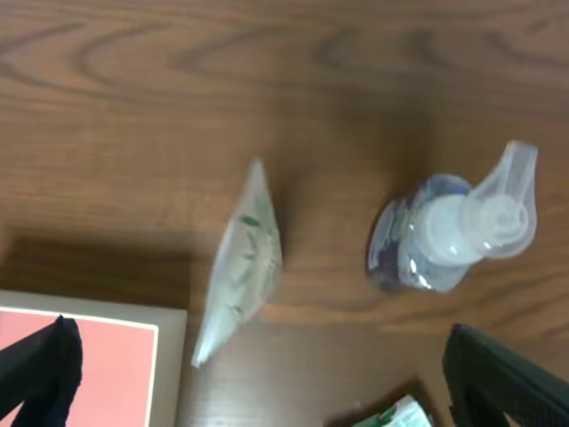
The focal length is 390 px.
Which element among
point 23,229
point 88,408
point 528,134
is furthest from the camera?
point 528,134

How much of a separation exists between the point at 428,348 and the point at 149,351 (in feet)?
0.794

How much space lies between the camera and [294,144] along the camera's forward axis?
36.3 centimetres

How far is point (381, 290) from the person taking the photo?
1.134 ft

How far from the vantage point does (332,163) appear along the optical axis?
0.362 m

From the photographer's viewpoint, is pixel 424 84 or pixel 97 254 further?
pixel 424 84

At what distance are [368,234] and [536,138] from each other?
0.602 ft

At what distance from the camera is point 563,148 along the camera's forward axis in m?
0.369

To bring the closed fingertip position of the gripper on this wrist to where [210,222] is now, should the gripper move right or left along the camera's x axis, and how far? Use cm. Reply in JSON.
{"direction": "left", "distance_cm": 6.2}

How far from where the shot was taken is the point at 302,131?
36.6 centimetres

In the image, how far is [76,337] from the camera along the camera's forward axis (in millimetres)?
92

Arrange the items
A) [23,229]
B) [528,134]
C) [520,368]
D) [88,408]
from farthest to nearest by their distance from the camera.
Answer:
[528,134] > [23,229] > [88,408] > [520,368]

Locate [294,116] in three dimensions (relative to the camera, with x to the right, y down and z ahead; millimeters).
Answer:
(9, -92, 367)

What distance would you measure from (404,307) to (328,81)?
0.221 meters

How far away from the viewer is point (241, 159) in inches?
14.17

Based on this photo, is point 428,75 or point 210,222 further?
point 428,75

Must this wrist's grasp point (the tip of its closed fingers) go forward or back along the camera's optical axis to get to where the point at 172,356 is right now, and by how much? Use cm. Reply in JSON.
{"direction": "forward", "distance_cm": 19.8}

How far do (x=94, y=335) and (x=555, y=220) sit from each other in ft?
1.397

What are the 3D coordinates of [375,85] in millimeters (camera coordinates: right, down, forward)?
(87, -122, 374)

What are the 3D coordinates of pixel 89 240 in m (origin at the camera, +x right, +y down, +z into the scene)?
(-0.180, 0.025, 0.344)

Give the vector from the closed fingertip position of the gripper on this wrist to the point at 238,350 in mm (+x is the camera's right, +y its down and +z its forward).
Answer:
(-34, 85, 239)

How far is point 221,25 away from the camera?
37.9cm

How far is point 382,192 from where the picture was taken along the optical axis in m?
0.358

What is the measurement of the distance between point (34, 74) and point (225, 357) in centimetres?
33.3

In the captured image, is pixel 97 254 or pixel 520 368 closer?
pixel 520 368

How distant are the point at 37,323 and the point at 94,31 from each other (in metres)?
0.288

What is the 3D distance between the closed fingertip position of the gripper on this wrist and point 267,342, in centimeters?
25.4
